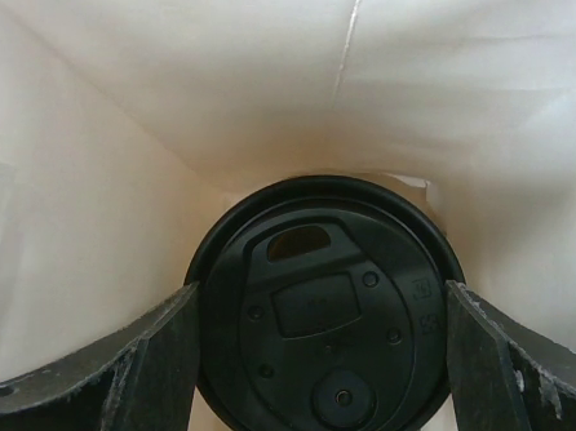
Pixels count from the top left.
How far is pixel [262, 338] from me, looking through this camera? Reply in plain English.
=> It's 5.6in away.
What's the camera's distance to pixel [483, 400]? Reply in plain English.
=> I'd estimate 4.3in.
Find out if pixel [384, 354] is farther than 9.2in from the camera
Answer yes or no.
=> no
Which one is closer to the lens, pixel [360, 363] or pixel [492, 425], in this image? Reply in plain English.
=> Going with pixel [492, 425].
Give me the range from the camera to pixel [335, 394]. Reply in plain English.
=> Roughly 5.5in.
